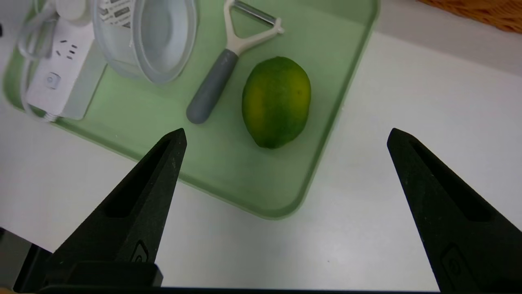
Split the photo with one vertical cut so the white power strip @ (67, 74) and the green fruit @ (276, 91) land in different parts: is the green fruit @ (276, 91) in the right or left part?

right

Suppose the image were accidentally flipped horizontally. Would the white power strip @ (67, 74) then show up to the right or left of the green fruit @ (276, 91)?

right

